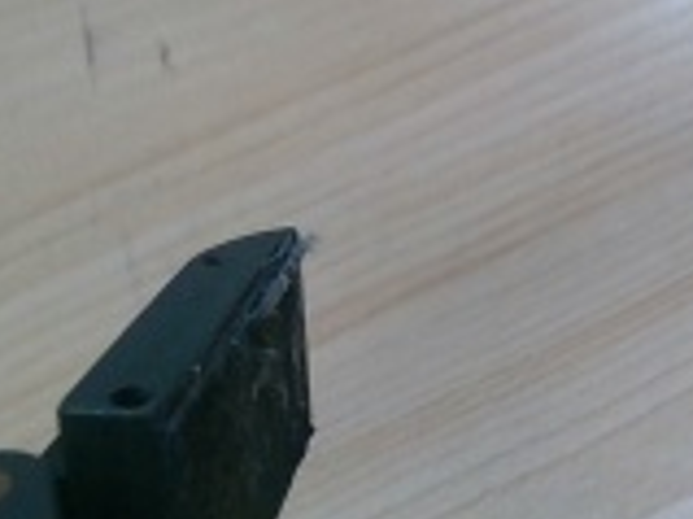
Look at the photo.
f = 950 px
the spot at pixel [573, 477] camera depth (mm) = 172
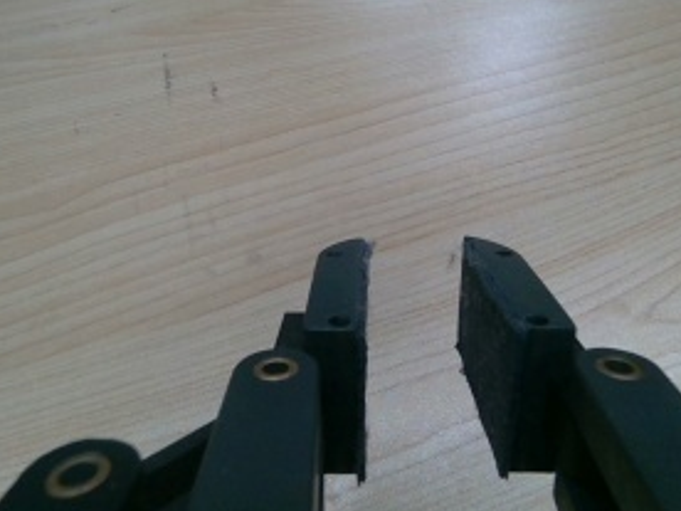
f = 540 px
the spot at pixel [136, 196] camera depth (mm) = 217
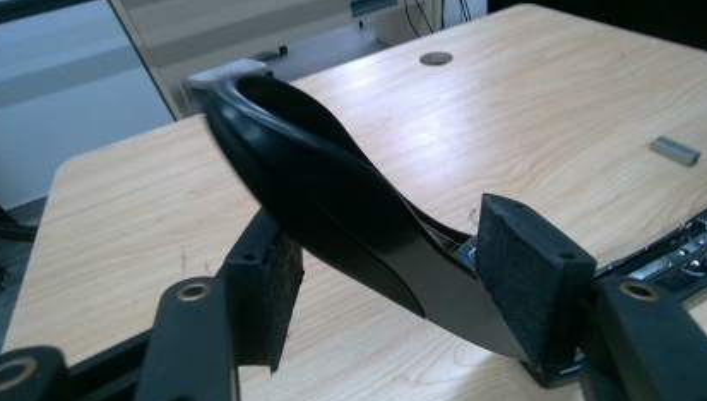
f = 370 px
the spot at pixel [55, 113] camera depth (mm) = 1209
